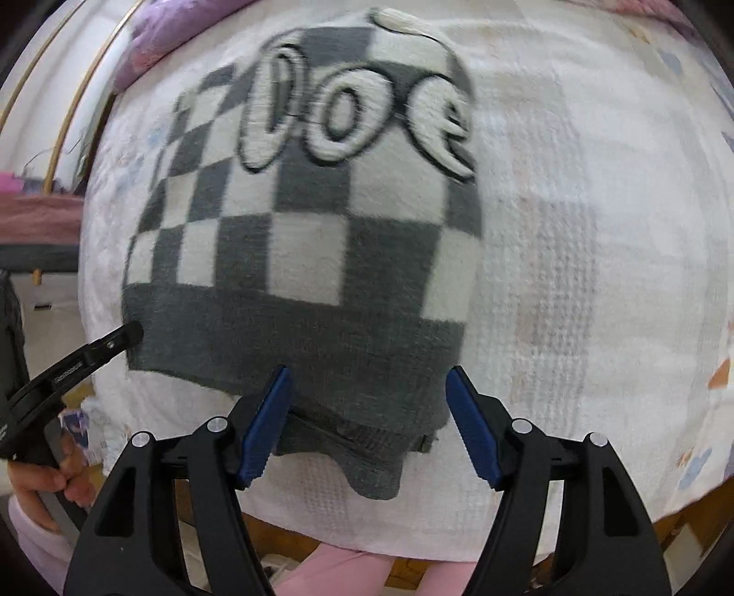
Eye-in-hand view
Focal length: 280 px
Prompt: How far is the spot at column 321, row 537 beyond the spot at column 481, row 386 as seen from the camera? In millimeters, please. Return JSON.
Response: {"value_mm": 74}

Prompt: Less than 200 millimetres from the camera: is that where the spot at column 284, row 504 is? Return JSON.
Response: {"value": false}

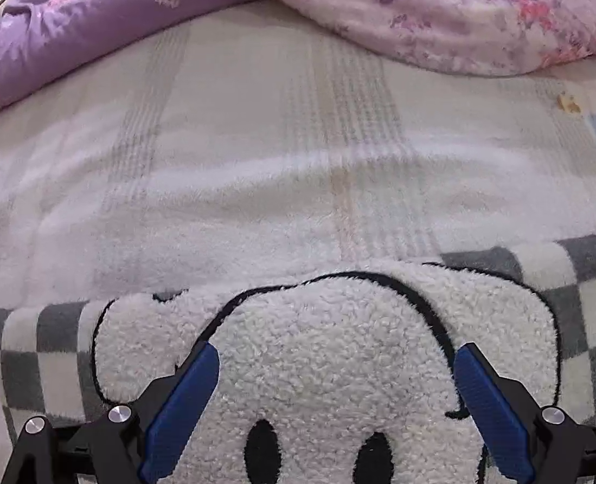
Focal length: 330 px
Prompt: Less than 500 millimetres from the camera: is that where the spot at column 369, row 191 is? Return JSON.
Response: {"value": true}

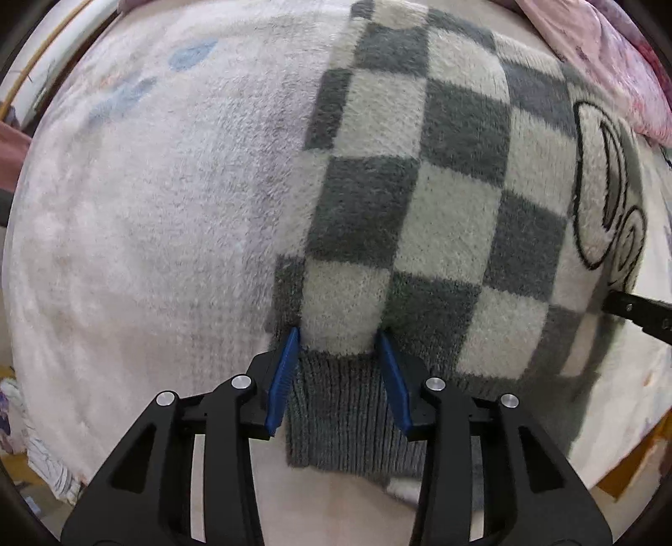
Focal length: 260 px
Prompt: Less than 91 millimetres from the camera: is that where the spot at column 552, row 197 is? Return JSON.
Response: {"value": false}

